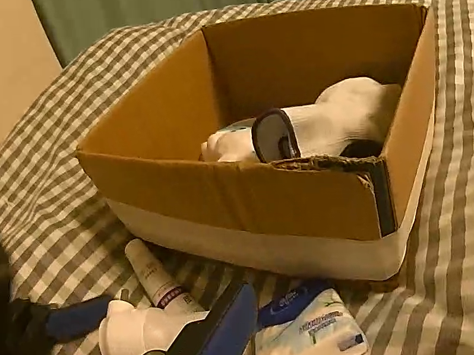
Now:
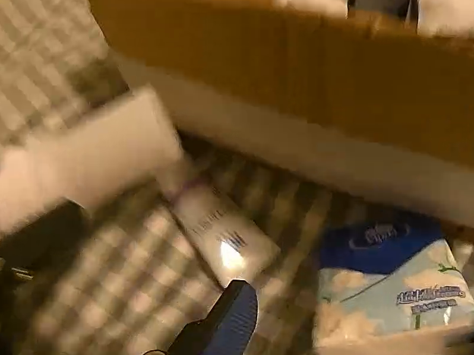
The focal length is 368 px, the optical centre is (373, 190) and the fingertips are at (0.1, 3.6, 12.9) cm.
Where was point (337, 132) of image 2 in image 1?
[251, 233]
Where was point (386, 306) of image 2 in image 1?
[294, 336]
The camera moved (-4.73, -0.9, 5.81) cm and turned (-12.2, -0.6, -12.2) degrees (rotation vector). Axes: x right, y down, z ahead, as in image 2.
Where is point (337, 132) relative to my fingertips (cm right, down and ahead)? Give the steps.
Same point in image 1: (251, 233)
Lens distortion: small
With the camera's turn undone = (251, 233) rotated by (12.2, 0.6, 12.2) degrees = (257, 128)
Parallax in x = 257 − 337 = -80 px
Pixels from centre = 257 − 373 = -116 px
Depth = (focal length × move right − pixels from centre × move ahead) / parallax = (368 × (-4.73) − (-116) × 5.81) / (-80) = (-1740.64 − (-673.96)) / (-80) = -1066.68 / (-80) = 13.3 cm
Right of the camera = (x − centre x) × depth / focal length = (337 − 373) × 13.3 / 368 = -1.3 cm
Down from the camera = (y − centre y) × depth / focal length = (132 − 190) × 13.3 / 368 = -2.1 cm
Offset = (right, down, depth) − fingertips = (-1.3, -2.1, 13.3) − (0.1, 3.6, 12.9) = (-1.4, -5.7, 0.4) cm
If I closed now, would that point be between the fingertips? no
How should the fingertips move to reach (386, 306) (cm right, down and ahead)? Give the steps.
Same point in image 1: (294, 336)
Lens distortion: too large to triangulate
Depth by eye ≈ 11.3 cm
Right of the camera = (x − centre x) × depth / focal length = (386 − 373) × 11.3 / 368 = 0.4 cm
Down from the camera = (y − centre y) × depth / focal length = (306 − 190) × 11.3 / 368 = 3.6 cm
Offset = (right, down, depth) − fingertips = (0.4, 3.6, 11.3) − (0.1, 3.6, 12.9) = (0.3, 0.0, -1.6) cm
If I closed now, would that point be between the fingertips? yes
